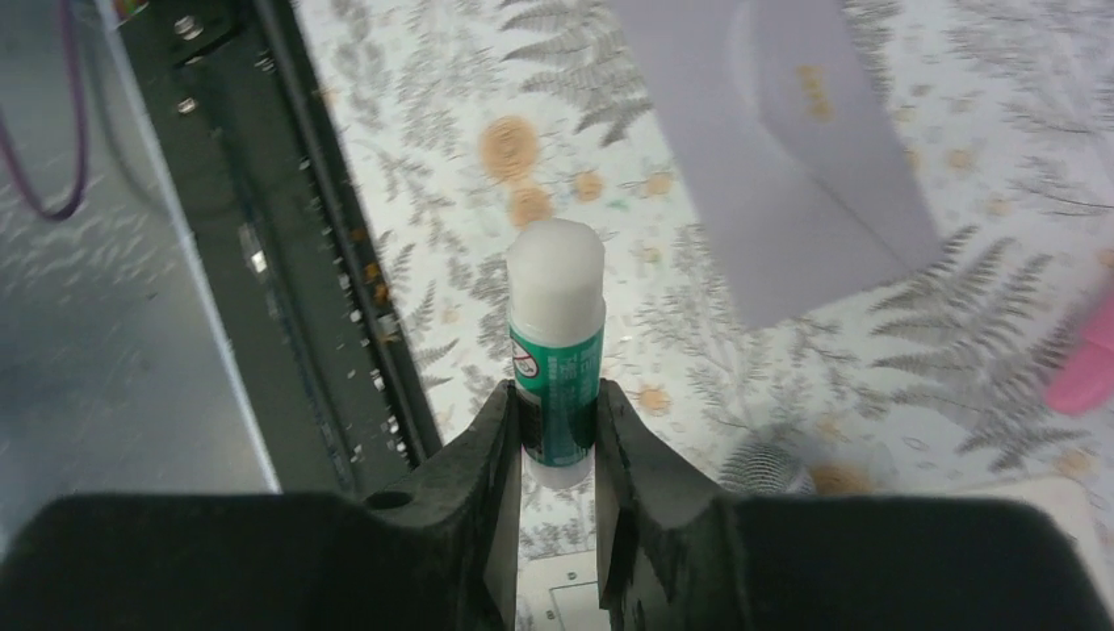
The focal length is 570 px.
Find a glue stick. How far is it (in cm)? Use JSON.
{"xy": [555, 255], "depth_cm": 10.0}
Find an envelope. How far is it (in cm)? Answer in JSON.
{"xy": [787, 147], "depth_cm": 31.7}
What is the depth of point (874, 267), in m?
0.31
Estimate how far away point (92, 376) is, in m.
0.49
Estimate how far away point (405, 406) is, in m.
0.41
